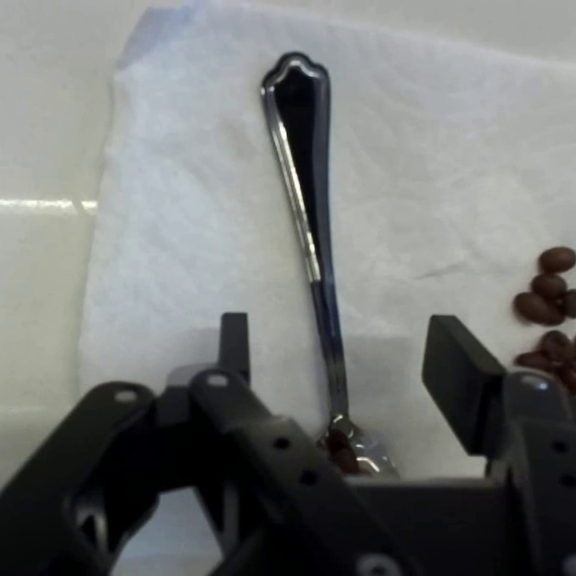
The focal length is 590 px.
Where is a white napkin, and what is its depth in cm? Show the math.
Position in the image: (510, 154)
Endpoints: (390, 450), (453, 42)
Size in pixels = √((453 - 390)² + (450 - 42)²) = 413 px
True size ≈ 13.1 cm
Depth = focal length × true size / size in pixels = 590 × 13.1 / 413 = 18.7 cm
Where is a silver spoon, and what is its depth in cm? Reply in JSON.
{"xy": [298, 86], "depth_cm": 16.8}
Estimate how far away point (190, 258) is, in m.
0.18
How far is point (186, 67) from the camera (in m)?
0.17
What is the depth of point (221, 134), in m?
0.17
